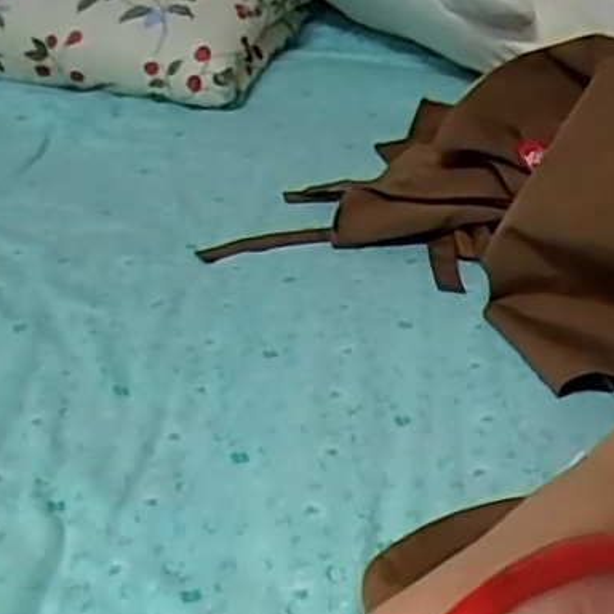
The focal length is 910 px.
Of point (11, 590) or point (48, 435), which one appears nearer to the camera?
point (11, 590)

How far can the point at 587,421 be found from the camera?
25.43 inches

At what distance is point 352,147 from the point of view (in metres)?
1.105

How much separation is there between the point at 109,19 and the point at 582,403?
0.898 m

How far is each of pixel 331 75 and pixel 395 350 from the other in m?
0.732

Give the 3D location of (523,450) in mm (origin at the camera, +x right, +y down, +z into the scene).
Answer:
(148, 97, 620)

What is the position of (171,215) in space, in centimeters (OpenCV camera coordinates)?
(-14.1, -9.6, 94.6)

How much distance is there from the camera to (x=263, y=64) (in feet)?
4.348

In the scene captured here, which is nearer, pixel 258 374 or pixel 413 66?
pixel 258 374

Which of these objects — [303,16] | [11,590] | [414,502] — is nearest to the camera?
[11,590]

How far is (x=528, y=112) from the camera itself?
3.091ft

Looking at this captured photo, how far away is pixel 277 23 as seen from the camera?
1393 millimetres

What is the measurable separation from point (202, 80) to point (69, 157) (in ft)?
0.710

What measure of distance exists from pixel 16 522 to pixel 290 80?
89.4 cm

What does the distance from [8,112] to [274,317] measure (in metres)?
0.654

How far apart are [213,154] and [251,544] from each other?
2.111ft

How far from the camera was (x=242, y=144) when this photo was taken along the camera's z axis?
110.1 centimetres

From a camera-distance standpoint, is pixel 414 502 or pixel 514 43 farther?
pixel 514 43

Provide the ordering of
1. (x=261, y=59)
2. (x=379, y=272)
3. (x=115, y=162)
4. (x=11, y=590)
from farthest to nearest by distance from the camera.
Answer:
(x=261, y=59)
(x=115, y=162)
(x=379, y=272)
(x=11, y=590)

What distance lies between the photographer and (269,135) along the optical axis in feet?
3.678

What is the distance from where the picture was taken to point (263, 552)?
1.795ft

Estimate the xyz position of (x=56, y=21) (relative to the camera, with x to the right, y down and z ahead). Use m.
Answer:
(-0.367, -0.418, 1.320)

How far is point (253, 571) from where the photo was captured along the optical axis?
1.760 ft
